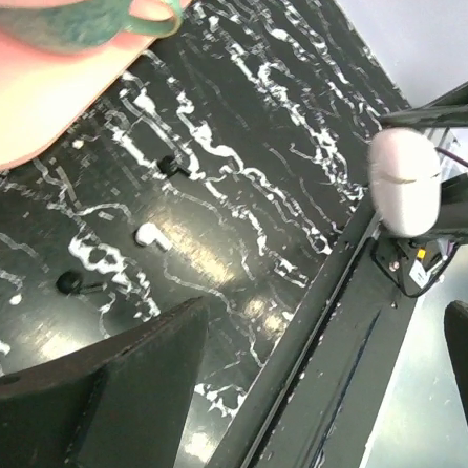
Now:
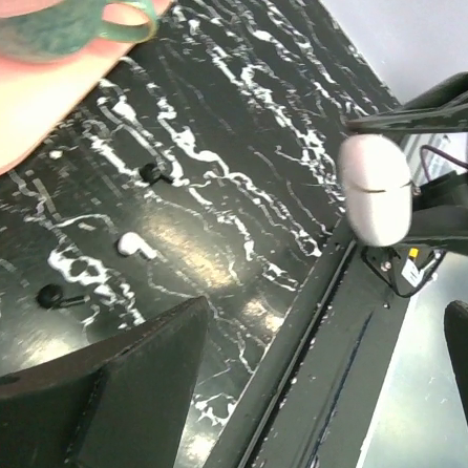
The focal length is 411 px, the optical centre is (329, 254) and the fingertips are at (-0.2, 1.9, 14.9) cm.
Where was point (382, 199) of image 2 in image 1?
[411, 189]
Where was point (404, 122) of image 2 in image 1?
[434, 116]
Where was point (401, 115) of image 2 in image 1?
[430, 111]
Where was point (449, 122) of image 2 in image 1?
out of view
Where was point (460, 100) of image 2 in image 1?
out of view
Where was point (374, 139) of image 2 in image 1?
[405, 132]
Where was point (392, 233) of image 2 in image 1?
[420, 224]
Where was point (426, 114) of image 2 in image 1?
[455, 110]
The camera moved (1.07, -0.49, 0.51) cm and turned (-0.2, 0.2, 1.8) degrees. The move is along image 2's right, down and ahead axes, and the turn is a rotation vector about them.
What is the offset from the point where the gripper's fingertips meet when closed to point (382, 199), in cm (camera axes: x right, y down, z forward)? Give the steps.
In image 1: (411, 189)
Lens distortion: small
With the camera's turn undone = (411, 189) rotated by (0.2, -0.2, -1.8) degrees = (407, 185)
Shift in x = 407 - 382 = 25 px
Pixels from centre = 407 - 329 = 78 px
Depth = (focal length * move right - pixels from centre * move ahead) / shift = (411 * 1.07 - 78 * 0.51) / 25 = (439.77 - 39.78) / 25 = 399.99 / 25 = 16.0 cm
Right of the camera = (x - centre x) * depth / focal length = (382 - 329) * 16.0 / 411 = 2.1 cm
Down from the camera = (y - centre y) * depth / focal length = (199 - 254) * 16.0 / 411 = -2.1 cm
From the fingertips = (right, down, depth) - fingertips = (2.1, -2.1, 16.0) - (-0.2, 1.9, 14.9) = (2.3, -4.0, 1.1) cm
Between the fingers? no
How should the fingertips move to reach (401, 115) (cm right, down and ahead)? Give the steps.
In image 1: (430, 111)
Lens distortion: small
With the camera's turn undone = (430, 111) rotated by (0.2, -0.2, -1.8) degrees = (424, 106)
Shift in x = 424 - 401 = 23 px
Pixels from centre = 424 - 329 = 95 px
Depth = (focal length * move right - pixels from centre * move ahead) / shift = (411 * 1.07 - 95 * 0.51) / 23 = (439.77 - 48.45) / 23 = 391.32 / 23 = 17.0 cm
Right of the camera = (x - centre x) * depth / focal length = (401 - 329) * 17.0 / 411 = 3.0 cm
Down from the camera = (y - centre y) * depth / focal length = (115 - 254) * 17.0 / 411 = -5.7 cm
From the fingertips = (right, down, depth) - fingertips = (3.0, -5.7, 17.0) - (-0.2, 1.9, 14.9) = (3.2, -7.6, 2.1) cm
Between the fingers? no
